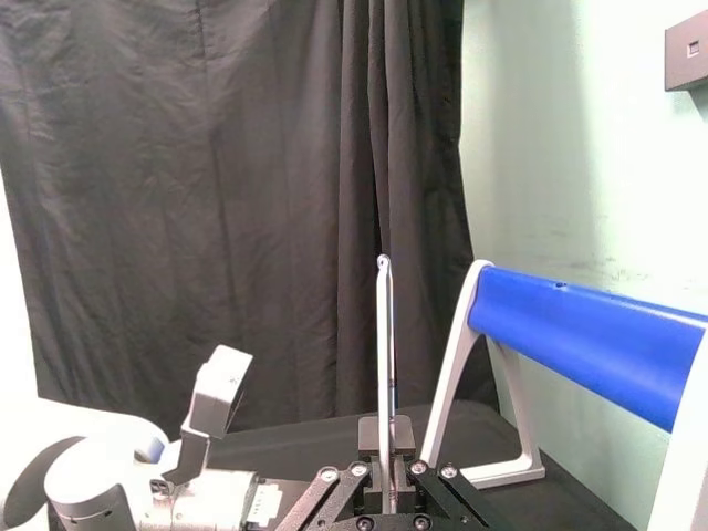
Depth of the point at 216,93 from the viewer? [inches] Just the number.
46.2
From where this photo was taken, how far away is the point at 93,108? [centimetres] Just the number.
124.4
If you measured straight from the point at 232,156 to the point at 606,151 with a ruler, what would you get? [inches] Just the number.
35.2
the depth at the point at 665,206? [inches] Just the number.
26.4
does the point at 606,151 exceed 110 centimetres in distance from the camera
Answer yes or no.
No.
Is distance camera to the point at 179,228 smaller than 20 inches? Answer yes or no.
No.
